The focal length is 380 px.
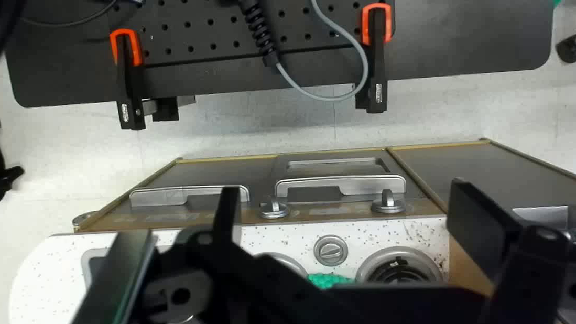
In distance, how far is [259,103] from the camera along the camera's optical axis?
1.15 metres

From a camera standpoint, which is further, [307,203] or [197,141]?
[197,141]

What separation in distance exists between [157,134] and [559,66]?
1.16m

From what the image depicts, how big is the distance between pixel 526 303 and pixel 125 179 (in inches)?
50.35

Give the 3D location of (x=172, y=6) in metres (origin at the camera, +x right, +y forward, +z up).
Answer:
(-0.125, 0.411, 0.169)

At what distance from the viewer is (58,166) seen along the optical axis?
48.49 inches

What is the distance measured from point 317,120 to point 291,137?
9.1 centimetres

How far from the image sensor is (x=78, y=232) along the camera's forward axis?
651 millimetres

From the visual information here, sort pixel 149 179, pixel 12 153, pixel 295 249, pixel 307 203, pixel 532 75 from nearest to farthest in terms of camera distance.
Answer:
pixel 295 249, pixel 307 203, pixel 149 179, pixel 532 75, pixel 12 153

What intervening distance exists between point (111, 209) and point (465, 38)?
676 mm

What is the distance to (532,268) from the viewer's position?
0.309ft

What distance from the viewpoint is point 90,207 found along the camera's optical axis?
1254mm

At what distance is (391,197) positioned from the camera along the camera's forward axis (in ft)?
2.08

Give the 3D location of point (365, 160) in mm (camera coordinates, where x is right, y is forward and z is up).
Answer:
(177, 889, 3)

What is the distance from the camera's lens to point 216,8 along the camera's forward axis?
1.342ft

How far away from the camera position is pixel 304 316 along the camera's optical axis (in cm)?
7.7

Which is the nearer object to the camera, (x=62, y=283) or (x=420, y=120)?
(x=62, y=283)
